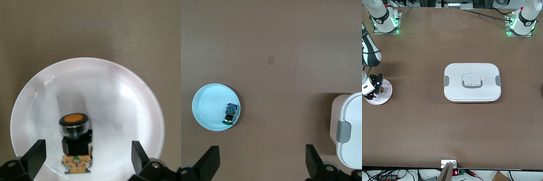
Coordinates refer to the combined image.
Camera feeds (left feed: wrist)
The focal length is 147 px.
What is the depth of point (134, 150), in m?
0.13
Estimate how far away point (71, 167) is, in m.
0.17
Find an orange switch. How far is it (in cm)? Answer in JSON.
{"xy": [75, 141], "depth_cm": 16.2}
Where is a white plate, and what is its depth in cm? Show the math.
Position in the image: (129, 106)
Edges: (11, 119), (163, 119)
Size in pixels = 163 − 11 = 152 px
Real size ≈ 18.3 cm
Depth = focal length × real size ÷ size in pixels = 147 × 18.3 ÷ 152 = 17.7 cm
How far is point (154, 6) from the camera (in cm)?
16.8
